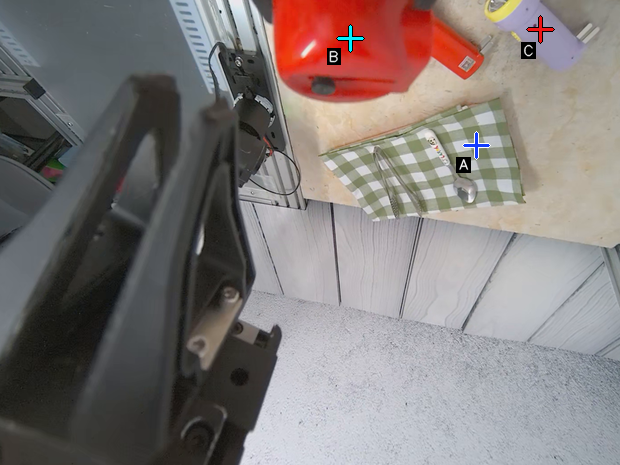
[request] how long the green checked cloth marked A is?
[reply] In the real world, the longest dimension of the green checked cloth marked A is about 0.311 m.
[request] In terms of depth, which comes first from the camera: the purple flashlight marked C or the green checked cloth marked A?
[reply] When the purple flashlight marked C and the green checked cloth marked A are compared by distance to the camera, the closer is the purple flashlight.
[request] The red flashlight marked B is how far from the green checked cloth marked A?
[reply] The distance from the green checked cloth marked A to the red flashlight marked B is 0.452 m.
